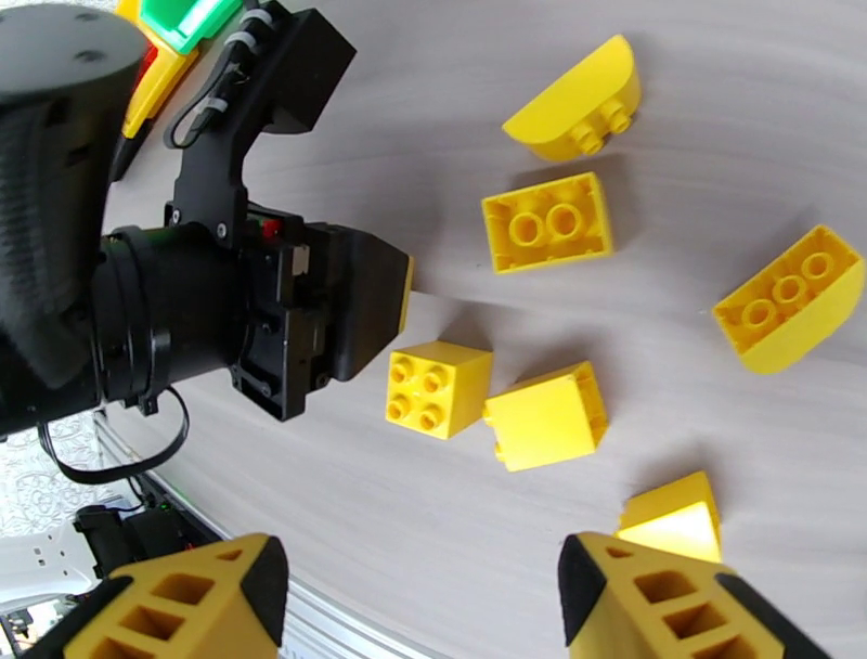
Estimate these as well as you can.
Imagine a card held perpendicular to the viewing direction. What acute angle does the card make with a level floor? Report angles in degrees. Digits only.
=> 31
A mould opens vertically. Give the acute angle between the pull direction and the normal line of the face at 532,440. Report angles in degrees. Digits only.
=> 2
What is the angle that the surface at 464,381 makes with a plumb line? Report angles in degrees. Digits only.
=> 1
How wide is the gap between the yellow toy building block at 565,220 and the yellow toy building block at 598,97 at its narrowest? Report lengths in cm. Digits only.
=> 1.0
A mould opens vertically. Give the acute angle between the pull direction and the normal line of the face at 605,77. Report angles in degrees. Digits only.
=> 2
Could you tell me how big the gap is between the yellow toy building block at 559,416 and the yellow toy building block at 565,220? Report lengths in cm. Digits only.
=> 4.0
